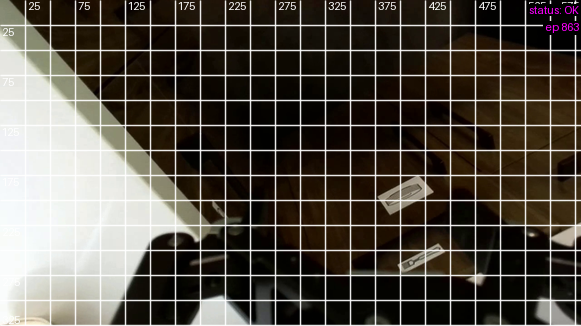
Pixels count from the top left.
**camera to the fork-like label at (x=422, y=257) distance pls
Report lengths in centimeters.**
52.3 cm

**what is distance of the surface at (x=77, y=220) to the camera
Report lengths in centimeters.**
28.2 cm

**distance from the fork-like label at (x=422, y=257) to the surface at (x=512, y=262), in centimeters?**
46.9 cm

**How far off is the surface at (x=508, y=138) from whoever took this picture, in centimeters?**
65.3 cm

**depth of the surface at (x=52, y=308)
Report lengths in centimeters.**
32.3 cm

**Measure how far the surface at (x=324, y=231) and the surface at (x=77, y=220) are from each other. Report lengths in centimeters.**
50.0 cm

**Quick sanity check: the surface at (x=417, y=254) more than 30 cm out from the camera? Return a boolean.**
True

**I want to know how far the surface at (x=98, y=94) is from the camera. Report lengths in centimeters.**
28.3 cm

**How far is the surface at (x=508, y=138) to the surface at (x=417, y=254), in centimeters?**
32.1 cm

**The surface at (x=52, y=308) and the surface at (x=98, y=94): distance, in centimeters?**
21.5 cm

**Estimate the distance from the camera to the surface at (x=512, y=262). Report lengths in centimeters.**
9.2 cm

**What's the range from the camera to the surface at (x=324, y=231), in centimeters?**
70.4 cm

